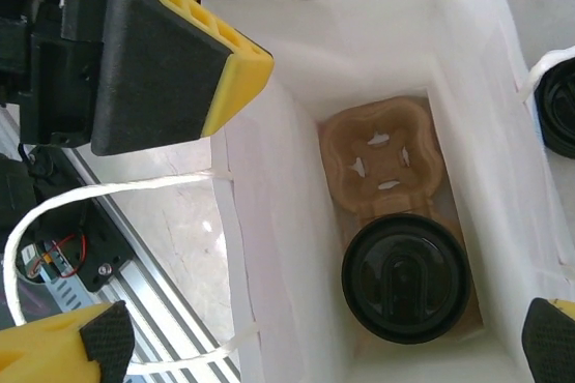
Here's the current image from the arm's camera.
- After spinning the image half a turn, is the round black lid near <404, 270> on the right-hand side?
= no
- Which direction, left or right, would a camera pan that heads toward the round black lid near <404, 270>?
= right
